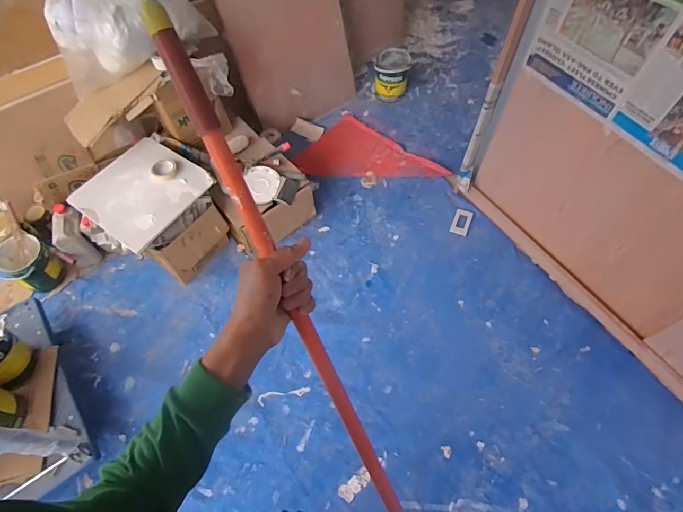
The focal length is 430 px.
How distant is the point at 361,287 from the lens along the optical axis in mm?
1716

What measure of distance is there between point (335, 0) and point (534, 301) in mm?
1559

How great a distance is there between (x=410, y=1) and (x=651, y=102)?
176.7 cm

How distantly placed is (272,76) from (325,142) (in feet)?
1.298

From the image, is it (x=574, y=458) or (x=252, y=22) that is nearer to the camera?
(x=574, y=458)

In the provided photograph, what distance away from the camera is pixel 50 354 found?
4.532ft

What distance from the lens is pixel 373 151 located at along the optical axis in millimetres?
2036

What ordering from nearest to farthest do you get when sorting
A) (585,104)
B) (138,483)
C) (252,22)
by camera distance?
(138,483)
(585,104)
(252,22)

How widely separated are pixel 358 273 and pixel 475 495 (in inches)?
33.48

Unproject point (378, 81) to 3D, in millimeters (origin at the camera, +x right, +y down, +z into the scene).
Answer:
(182, -866, 2131)

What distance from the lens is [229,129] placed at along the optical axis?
1.800 m

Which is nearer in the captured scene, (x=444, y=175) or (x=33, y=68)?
(x=33, y=68)

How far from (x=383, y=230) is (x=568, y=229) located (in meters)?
0.681

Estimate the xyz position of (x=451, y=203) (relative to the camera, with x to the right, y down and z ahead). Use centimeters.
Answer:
(47.7, -23.1, 189.2)

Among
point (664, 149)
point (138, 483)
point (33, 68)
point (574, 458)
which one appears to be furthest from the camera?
point (33, 68)

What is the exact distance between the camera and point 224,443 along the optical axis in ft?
4.674

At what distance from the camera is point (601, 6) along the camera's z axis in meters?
1.075

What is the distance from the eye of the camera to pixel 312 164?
198.2cm

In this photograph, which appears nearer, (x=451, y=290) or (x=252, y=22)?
(x=451, y=290)

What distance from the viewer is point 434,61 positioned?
7.632 ft

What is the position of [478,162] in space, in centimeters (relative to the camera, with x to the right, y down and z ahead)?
(53.4, -36.8, 170.6)

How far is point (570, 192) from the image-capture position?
144.9 centimetres

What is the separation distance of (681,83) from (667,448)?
3.530ft
